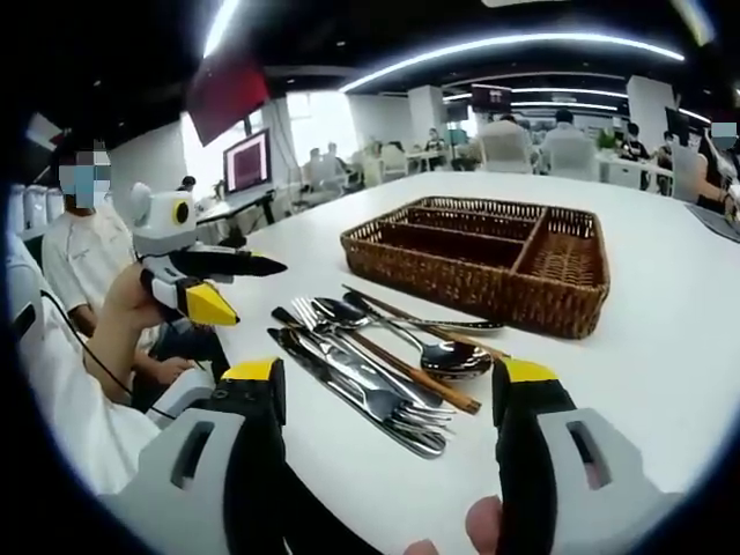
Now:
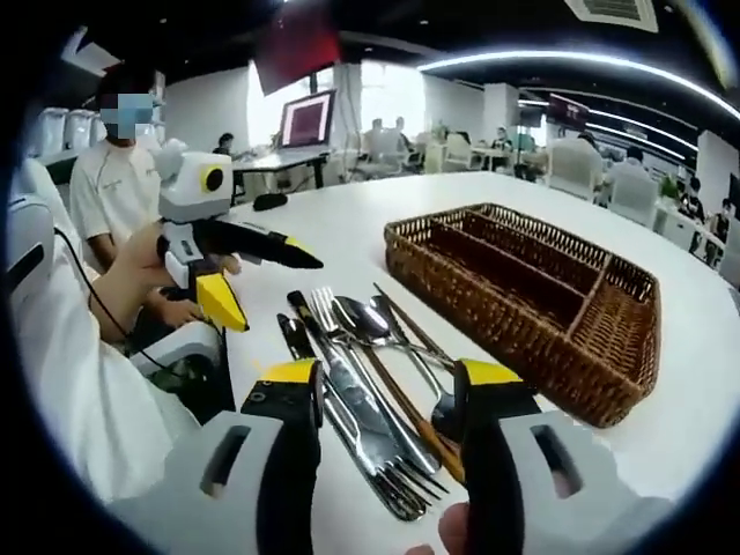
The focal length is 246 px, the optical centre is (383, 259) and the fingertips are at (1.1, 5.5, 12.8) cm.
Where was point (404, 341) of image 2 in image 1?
[379, 318]
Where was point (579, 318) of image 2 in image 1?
[523, 258]
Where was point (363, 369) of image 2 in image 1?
[352, 347]
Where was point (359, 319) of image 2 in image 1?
[337, 310]
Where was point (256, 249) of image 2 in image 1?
[227, 268]
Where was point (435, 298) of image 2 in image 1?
[396, 281]
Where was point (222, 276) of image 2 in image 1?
[208, 285]
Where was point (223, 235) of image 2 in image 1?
[196, 262]
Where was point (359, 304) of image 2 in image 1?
[334, 301]
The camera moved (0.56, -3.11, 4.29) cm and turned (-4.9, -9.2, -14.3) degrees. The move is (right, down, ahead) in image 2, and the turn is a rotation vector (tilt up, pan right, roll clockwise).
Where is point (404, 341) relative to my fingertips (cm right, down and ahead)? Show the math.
In image 1: (379, 318)
Lens distortion: small
Without the rotation = (379, 318) rotated by (4.9, 9.2, 14.3) degrees = (406, 299)
Shift in y = 299 - 341 = -42 px
Pixels from centre = 299 - 259 = 40 px
Depth = (focal length * move down - pixels from centre * move ahead) / shift = (246 * (-3.11) - 40 * 4.29) / (-42) = (-765.06 - 171.6) / (-42) = -936.66 / (-42) = 22.3 cm
Right of the camera ≈ 2.0 cm
Down from the camera ≈ 7.8 cm
Offset = (right, down, depth) - fingertips = (2.0, 7.8, 22.3) - (1.1, 5.5, 12.8) = (0.9, 2.3, 9.5) cm
Between the fingers? no
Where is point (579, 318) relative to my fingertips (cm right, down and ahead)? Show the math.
In image 1: (523, 258)
Lens distortion: too large to triangulate
Depth by eye ≈ 15.4 cm
Right of the camera ≈ 16.6 cm
Down from the camera ≈ 5.0 cm
Offset = (right, down, depth) - fingertips = (16.6, 5.0, 15.4) - (1.1, 5.5, 12.8) = (15.5, -0.5, 2.6) cm
Between the fingers? no
